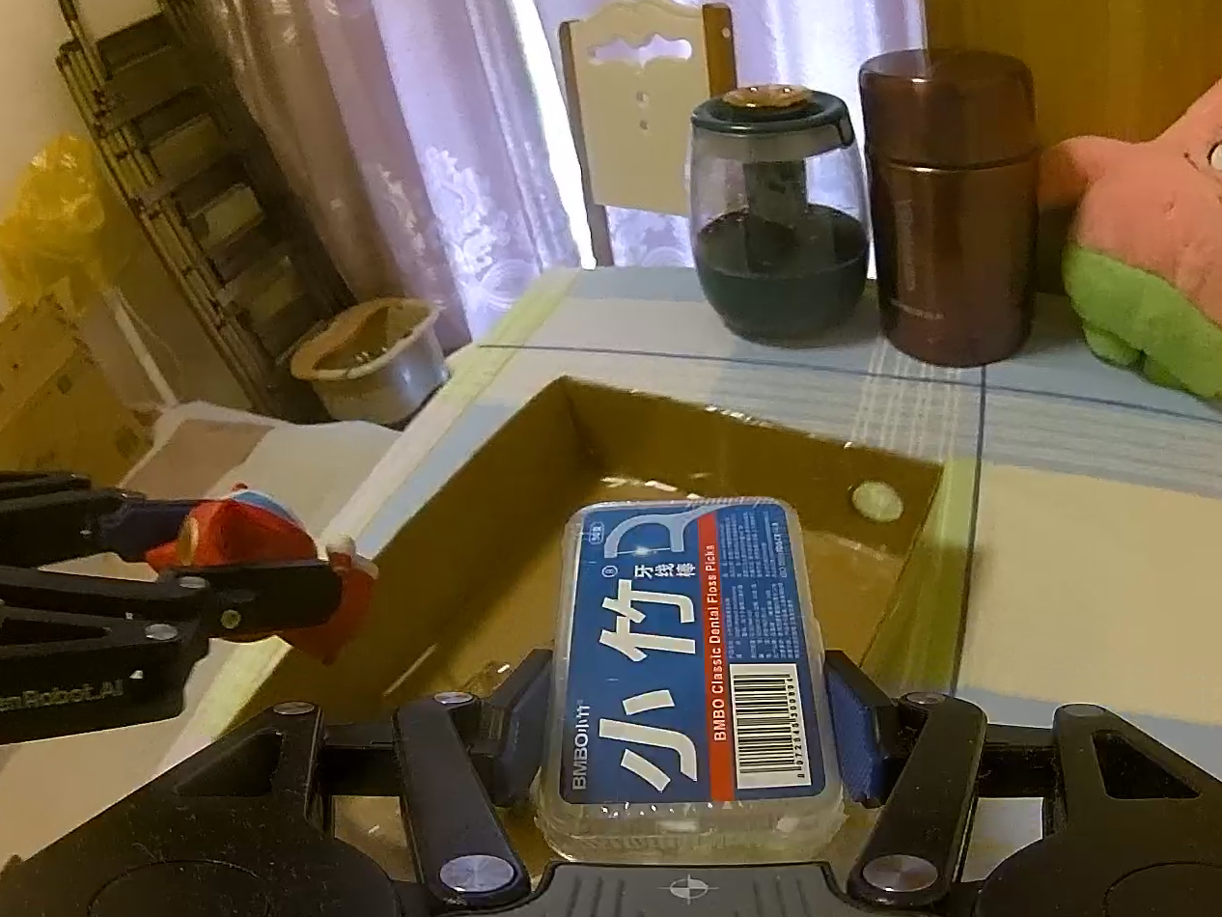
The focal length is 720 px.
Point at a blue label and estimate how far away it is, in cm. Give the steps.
Position in the image: (686, 680)
Endpoints: (570, 656), (809, 648)
Apparent size = √((809 − 570)² + (656 − 648)²) = 239 px
True size ≈ 4.3 cm
Distance from the camera = focal length × true size ÷ apparent size = 720 × 4.3 ÷ 239 = 13.0 cm
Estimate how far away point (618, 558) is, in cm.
14.3
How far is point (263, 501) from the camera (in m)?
0.177
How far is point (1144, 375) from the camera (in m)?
0.403
